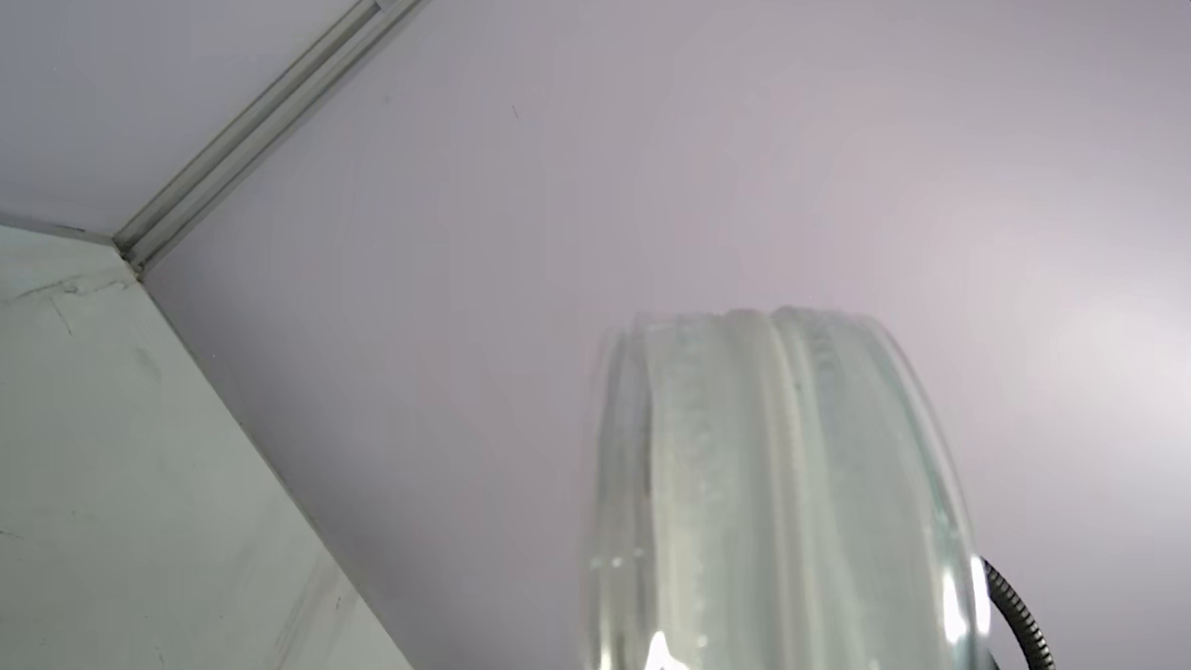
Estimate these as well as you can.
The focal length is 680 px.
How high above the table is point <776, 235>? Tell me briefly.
It's 50.9 centimetres up.
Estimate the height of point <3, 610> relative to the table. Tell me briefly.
It's 0.0 centimetres up.
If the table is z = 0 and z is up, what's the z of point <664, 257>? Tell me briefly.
Its height is 40.9 centimetres.
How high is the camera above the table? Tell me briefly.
It's 40.1 centimetres up.
